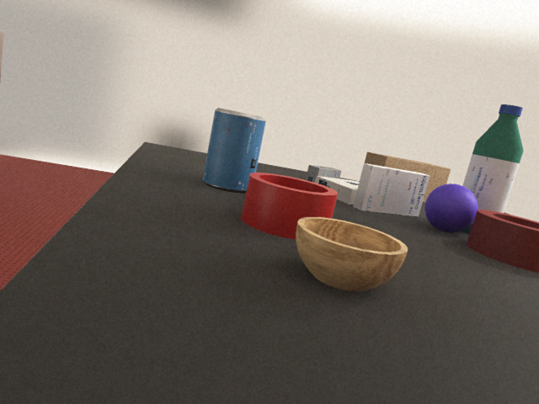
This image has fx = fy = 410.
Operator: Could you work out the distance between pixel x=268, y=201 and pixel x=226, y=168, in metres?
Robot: 0.176
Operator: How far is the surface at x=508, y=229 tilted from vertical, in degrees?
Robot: 0
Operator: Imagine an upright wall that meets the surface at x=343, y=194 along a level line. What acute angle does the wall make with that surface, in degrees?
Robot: 0
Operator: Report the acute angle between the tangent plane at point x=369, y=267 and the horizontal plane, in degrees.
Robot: 79
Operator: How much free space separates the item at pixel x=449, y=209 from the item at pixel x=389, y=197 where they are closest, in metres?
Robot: 0.043
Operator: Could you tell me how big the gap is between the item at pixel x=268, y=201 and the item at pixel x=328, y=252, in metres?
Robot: 0.049
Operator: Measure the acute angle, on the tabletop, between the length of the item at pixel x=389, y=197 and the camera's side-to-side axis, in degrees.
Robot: 25
